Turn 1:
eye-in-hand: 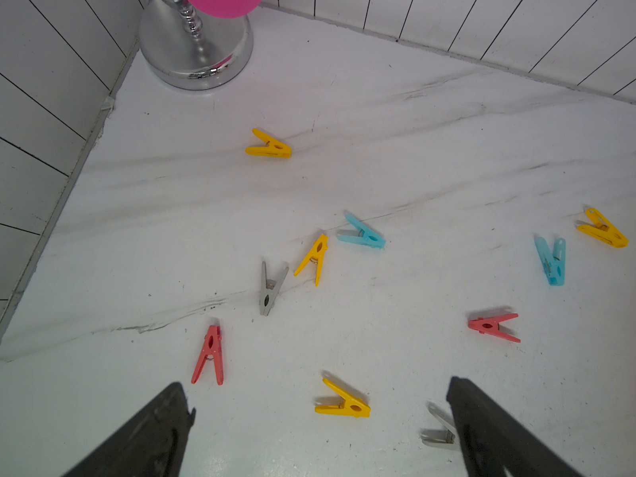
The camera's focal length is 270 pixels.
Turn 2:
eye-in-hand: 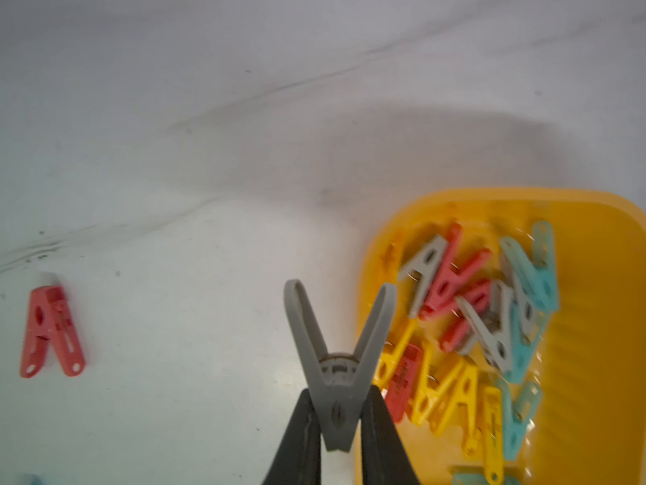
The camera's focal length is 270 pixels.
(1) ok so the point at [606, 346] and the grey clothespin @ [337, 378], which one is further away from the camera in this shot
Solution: the point at [606, 346]
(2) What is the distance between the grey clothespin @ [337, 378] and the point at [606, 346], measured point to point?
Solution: 20 cm
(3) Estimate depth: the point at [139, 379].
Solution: 19 cm
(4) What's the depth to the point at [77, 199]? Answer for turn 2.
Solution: 18 cm
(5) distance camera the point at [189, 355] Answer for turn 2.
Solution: 19 cm
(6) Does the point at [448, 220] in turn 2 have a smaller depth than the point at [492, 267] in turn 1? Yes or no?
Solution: yes
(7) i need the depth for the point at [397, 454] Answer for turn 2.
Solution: 6 cm
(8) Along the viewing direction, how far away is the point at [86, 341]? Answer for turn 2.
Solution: 19 cm
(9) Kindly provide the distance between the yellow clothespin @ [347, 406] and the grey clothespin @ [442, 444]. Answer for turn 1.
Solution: 10 cm
